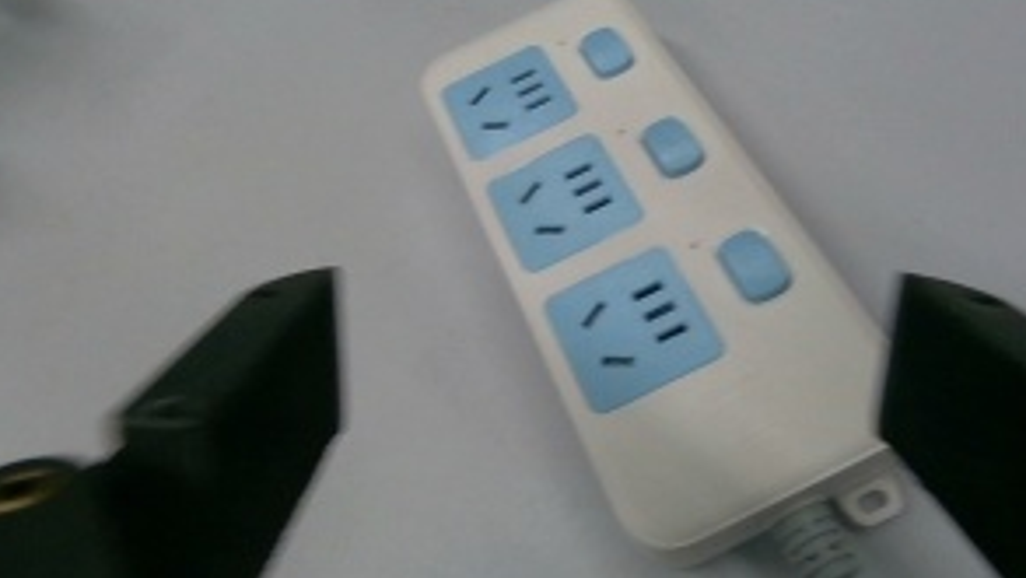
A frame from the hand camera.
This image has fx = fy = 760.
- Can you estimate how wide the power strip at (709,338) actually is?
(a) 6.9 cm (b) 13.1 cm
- a
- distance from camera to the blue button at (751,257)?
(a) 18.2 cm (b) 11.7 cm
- a
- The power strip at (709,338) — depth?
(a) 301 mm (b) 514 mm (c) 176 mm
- c
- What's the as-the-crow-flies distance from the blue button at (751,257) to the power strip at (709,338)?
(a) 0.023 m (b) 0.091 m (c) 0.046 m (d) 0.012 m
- a
